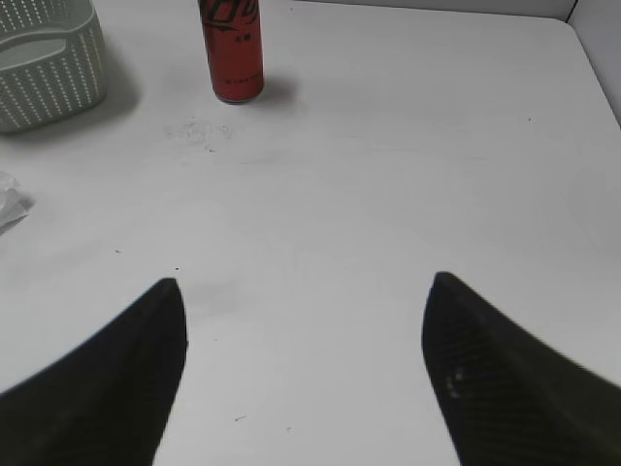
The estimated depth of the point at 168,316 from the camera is 10.5 cm.
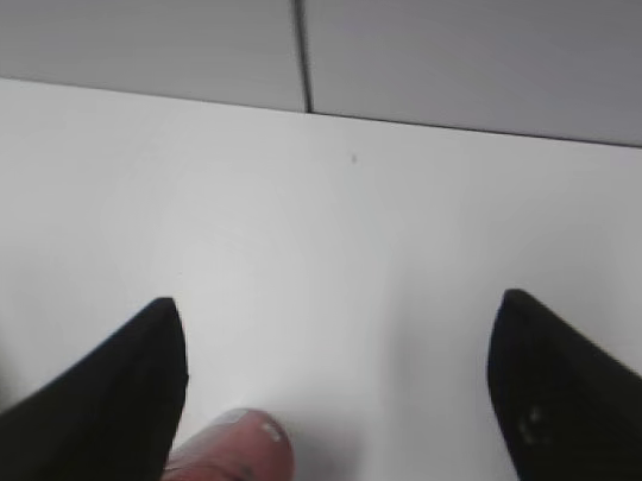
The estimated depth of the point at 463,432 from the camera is 30.2 cm.
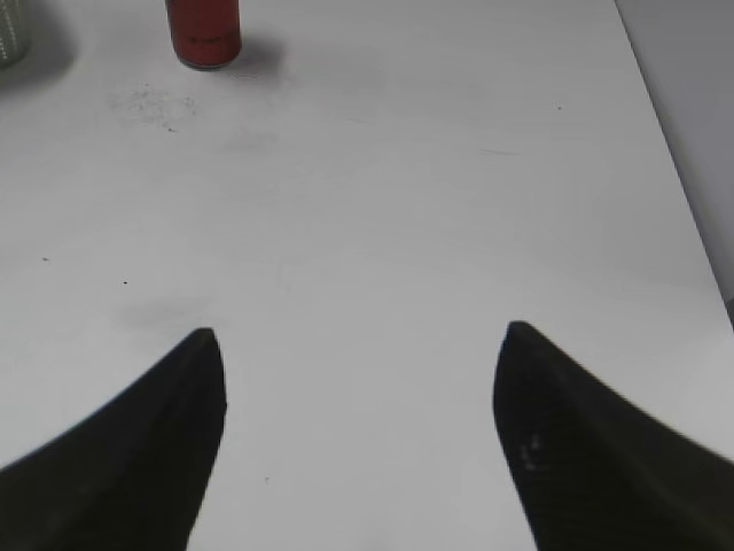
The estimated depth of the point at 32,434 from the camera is 28.3 cm.
